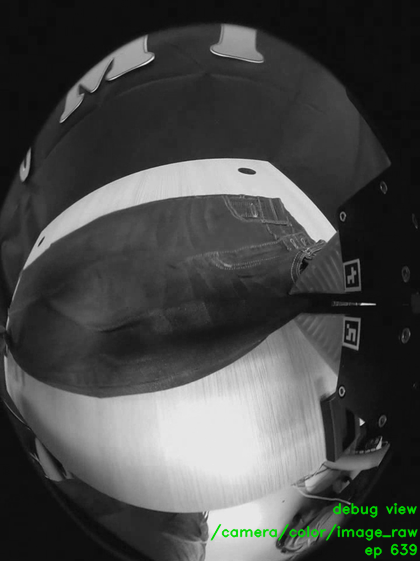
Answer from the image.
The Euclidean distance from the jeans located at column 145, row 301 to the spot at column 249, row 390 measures 5.5 inches.
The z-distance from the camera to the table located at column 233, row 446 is 4.0 inches.
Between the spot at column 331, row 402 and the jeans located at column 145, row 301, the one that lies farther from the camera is the jeans located at column 145, row 301.
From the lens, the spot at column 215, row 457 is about 3.8 inches away.
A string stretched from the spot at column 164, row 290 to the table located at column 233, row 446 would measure 6.4 inches.
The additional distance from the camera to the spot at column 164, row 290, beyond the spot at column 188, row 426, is 2.8 inches.
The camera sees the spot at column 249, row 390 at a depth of 5.2 inches.
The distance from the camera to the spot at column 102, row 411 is 4.4 inches.
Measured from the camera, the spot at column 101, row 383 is 4.9 inches away.
